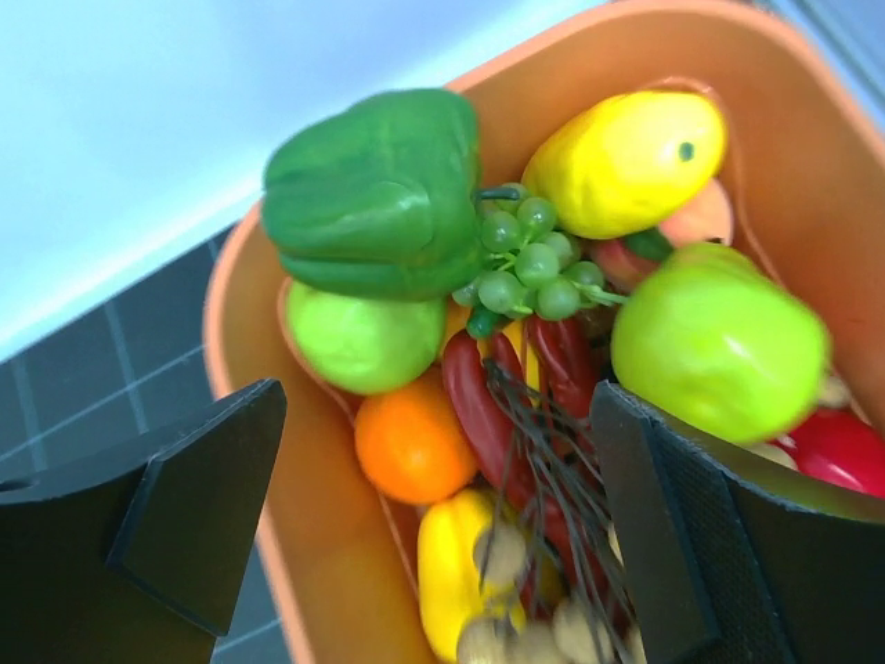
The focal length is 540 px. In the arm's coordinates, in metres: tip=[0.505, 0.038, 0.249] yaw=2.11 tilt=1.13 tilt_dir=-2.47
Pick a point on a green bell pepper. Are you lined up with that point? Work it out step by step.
Green bell pepper: pixel (716, 346)
Spot straight below the gripper: (504, 425)
Gap right in the image: about 0.086 m
Gap up in the image: about 0.023 m
Image right, in the arm's axes = (cos(yaw), sin(yaw)) = (cos(2.11), sin(2.11)) = (-0.513, 0.858)
Image up, in the arm's axes = (-sin(yaw), cos(yaw)) = (-0.858, -0.513)
Move = gap right * image right + gap up * image up = 0.086 * (-0.513, 0.858) + 0.023 * (-0.858, -0.513) = (-0.064, 0.062) m
New position = tip + move = (0.505, 0.038) + (-0.064, 0.062) = (0.441, 0.100) m
Length of the move = sqrt((-0.064)^2 + 0.062^2) = 0.089 m
Lined up (within 0.02 m)? 0.089 >= 0.02, so no
